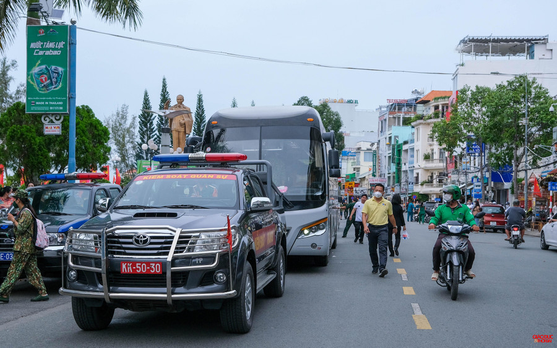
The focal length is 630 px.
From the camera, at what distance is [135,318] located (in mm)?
8305

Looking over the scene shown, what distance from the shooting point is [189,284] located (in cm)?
648

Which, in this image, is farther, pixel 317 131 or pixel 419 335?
pixel 317 131

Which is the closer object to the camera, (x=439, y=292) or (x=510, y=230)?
(x=439, y=292)

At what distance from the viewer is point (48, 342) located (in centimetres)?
684

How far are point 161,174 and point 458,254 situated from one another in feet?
15.7

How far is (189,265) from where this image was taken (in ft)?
21.2

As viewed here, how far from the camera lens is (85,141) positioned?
105 ft

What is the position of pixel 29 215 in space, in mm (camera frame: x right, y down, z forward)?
(-3743, 623, 9531)

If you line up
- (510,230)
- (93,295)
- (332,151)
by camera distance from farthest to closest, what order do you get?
(510,230)
(332,151)
(93,295)

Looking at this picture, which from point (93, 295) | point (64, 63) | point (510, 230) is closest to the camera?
point (93, 295)

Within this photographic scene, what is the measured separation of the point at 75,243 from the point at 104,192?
19.1ft

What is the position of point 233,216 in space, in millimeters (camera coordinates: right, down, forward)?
(-523, 484, 7293)

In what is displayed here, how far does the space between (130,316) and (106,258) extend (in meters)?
2.19

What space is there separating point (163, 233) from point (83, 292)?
3.46ft

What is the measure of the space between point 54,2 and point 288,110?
27.6 ft

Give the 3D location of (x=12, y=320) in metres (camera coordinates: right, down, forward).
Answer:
(-3.47, 1.91, 8.25)

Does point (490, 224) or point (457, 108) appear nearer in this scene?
point (490, 224)

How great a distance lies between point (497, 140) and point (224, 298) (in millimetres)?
43159

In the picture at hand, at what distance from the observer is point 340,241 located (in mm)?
24078

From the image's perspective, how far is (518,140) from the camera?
151 feet

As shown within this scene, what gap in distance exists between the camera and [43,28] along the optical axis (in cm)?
1772

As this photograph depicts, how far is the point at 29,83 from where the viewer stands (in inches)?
702
